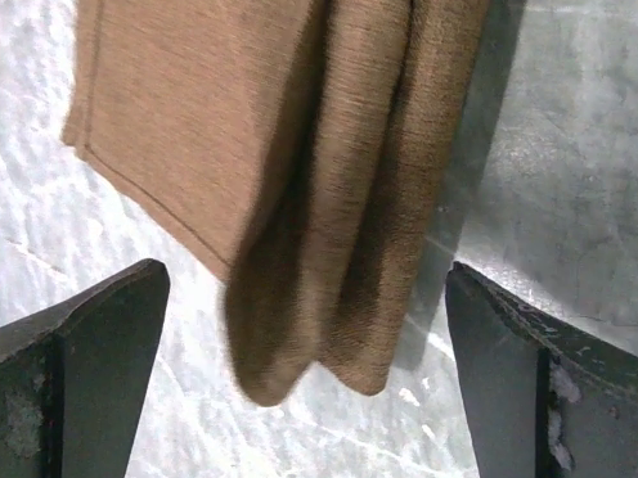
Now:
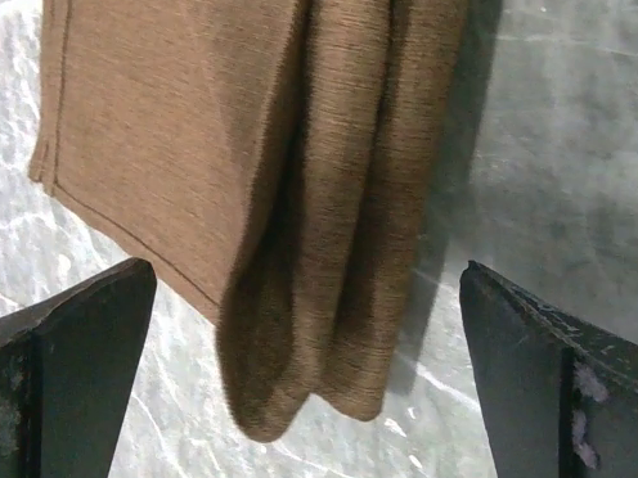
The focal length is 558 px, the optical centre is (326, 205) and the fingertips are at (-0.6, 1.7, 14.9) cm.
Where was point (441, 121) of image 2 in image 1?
[460, 105]
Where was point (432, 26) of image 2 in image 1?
[454, 11]
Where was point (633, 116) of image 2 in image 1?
out of view
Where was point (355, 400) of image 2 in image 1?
[360, 374]
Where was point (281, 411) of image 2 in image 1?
[282, 378]
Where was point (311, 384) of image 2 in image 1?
[315, 356]
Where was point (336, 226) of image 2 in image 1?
[345, 204]
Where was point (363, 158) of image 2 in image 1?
[376, 139]
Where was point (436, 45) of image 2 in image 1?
[457, 30]
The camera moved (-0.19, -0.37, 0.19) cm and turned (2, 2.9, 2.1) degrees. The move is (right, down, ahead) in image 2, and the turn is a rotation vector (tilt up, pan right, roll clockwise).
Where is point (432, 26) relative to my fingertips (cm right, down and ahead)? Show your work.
In image 1: (454, 11)
Lens distortion: too large to triangulate
Depth by eye ≈ 13.8 cm
Right of the camera = (x - centre x) * depth / focal length = (432 - 326) * 13.8 / 558 = 2.6 cm
Down from the camera = (y - centre y) * depth / focal length = (26 - 205) * 13.8 / 558 = -4.4 cm
Offset = (right, down, depth) - fingertips = (2.6, -4.4, 13.8) - (-0.6, 1.7, 14.9) = (3.2, -6.1, -1.1) cm
If I closed now, would that point be between the fingertips? no
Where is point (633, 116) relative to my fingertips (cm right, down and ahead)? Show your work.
In image 1: out of view, so can't triangulate
Depth by eye ≈ 13.0 cm
Right of the camera = (x - centre x) * depth / focal length = (633 - 326) * 13.0 / 558 = 7.2 cm
Down from the camera = (y - centre y) * depth / focal length = (116 - 205) * 13.0 / 558 = -2.1 cm
Offset = (right, down, depth) - fingertips = (7.2, -2.1, 13.0) - (-0.6, 1.7, 14.9) = (7.8, -3.8, -1.9) cm
If I closed now, would that point be between the fingertips? no
